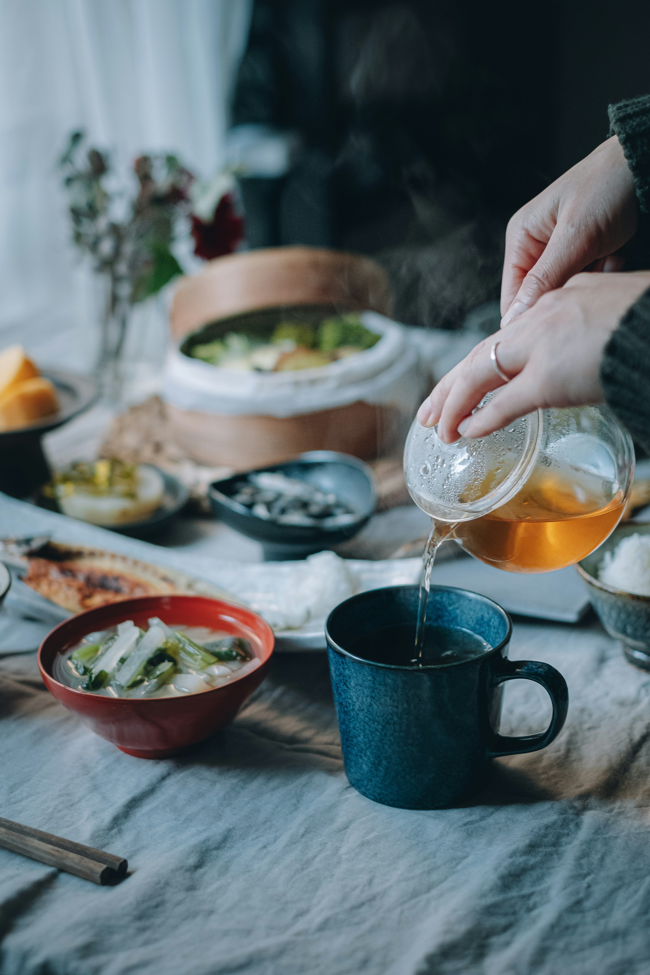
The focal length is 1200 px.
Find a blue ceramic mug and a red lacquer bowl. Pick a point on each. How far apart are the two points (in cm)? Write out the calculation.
Blue ceramic mug: at (427, 701), depth ≈ 54.2 cm
Red lacquer bowl: at (159, 713), depth ≈ 57.4 cm
Offset across the image ≈ 12.6 cm
Depth offset = 57.4 - 54.2 = 3.2 cm
Straight-line distance = √(offset across the image² + depth offset²) = √(12.6² + 3.2²) = 13.0 cm
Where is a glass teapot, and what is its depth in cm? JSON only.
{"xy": [527, 486], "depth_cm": 57.9}
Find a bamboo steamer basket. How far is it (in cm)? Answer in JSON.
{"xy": [282, 293], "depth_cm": 123.1}
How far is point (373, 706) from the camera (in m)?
0.553
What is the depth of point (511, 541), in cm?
57.8
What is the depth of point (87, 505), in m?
0.863
